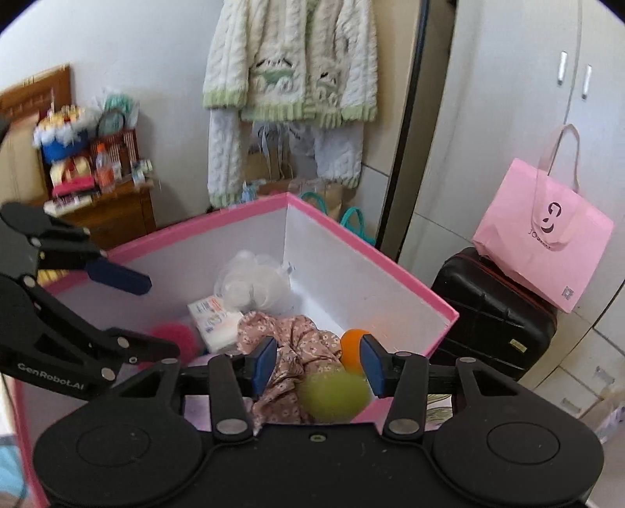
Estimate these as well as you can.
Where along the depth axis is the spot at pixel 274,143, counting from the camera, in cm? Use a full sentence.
From the viewpoint of this photo, the spot at pixel 274,143 is 133.6 cm away.
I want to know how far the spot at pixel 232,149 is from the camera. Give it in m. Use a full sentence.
The range from the camera to the spot at pixel 232,149 is 0.811 m.
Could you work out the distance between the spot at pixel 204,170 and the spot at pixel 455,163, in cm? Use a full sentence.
Going straight from the spot at pixel 204,170 to the spot at pixel 455,163 covers 119.2 cm.
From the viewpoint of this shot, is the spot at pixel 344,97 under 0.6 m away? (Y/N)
N
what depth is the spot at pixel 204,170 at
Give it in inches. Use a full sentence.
The range from the camera to the spot at pixel 204,170 is 53.7 in.
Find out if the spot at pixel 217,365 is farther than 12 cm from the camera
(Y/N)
N
